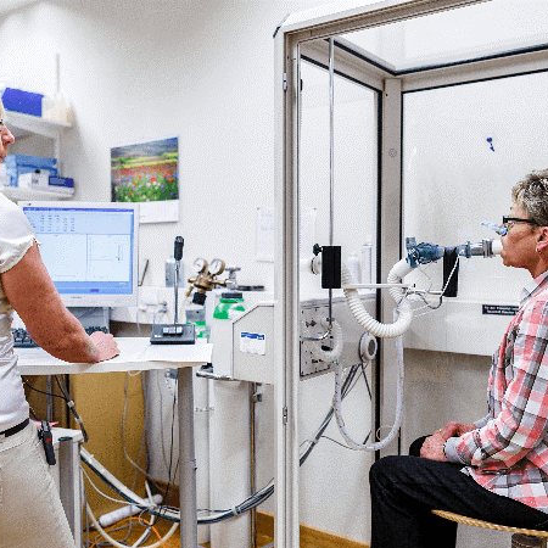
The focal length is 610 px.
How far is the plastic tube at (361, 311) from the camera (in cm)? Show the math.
Edges: (401, 260), (400, 335)
Actual size ≈ 21.4 cm
Size in pixels = √((401 − 400)² + (335 − 260)²) = 75 px
Depth = focal length × actual size / size in pixels = 610 × 21.4 / 75 = 174.1 cm
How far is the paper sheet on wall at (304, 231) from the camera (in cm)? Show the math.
Edges: (256, 234), (315, 234)
Actual size ≈ 23.4 cm
Size in pixels = 315 − 256 = 59 px
Depth = focal length × actual size / size in pixels = 610 × 23.4 / 59 = 241.9 cm
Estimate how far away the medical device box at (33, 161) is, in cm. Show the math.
Edges: (4, 159), (56, 163)
Actual size ≈ 25.8 cm
Size in pixels = √((56 − 4)² + (163 − 159)²) = 52 px
Depth = focal length × actual size / size in pixels = 610 × 25.8 / 52 = 302.7 cm
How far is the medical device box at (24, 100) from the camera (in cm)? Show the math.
Edges: (1, 96), (42, 105)
Actual size ≈ 20.2 cm
Size in pixels = √((42 − 1)² + (105 − 96)²) = 42 px
Depth = focal length × actual size / size in pixels = 610 × 20.2 / 42 = 293.4 cm
